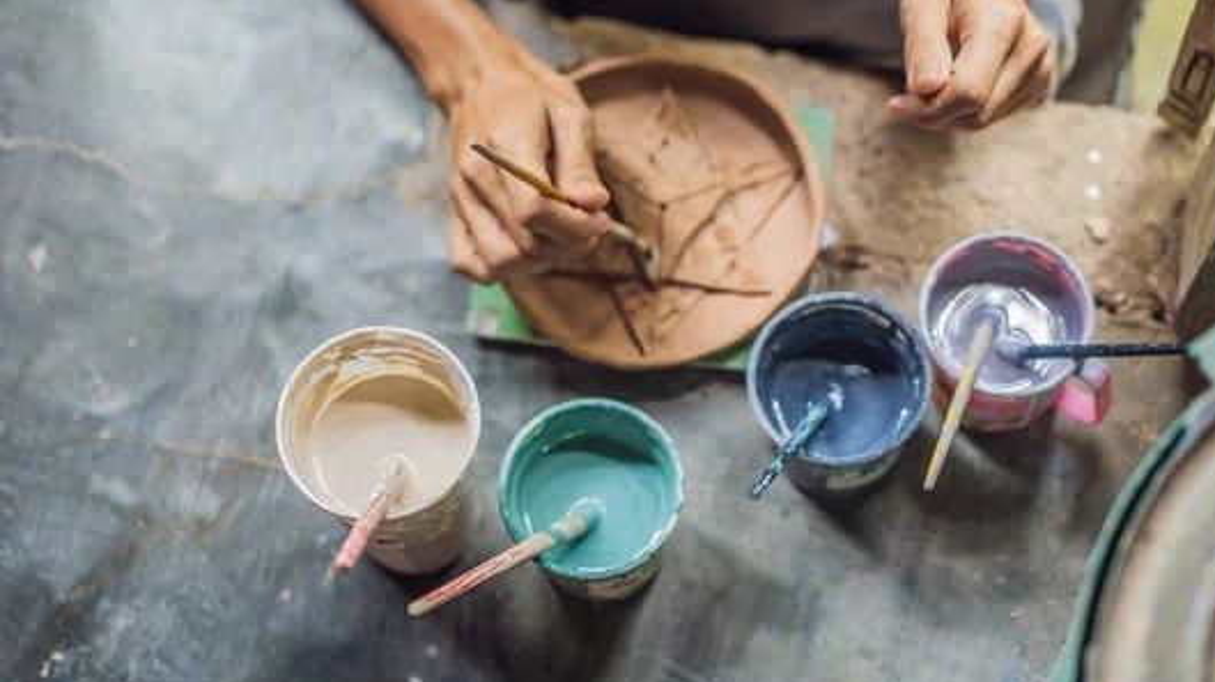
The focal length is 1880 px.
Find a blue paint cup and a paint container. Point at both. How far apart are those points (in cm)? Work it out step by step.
Blue paint cup: pixel (846, 377), depth ≈ 96.4 cm
Paint container: pixel (341, 375), depth ≈ 92.9 cm
Gap across the image ≈ 25.3 cm
Depth gap = 96.4 - 92.9 = 3.5 cm
Straight-line distance = √(gap across the image² + depth gap²) = √(25.3² + 3.5²) = 25.5 cm
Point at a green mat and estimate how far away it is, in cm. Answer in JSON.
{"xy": [515, 329], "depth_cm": 101.0}
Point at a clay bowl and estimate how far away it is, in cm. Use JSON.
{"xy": [717, 132], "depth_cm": 103.9}
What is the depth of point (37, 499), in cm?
97.8
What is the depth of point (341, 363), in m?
0.923
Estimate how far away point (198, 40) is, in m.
1.083
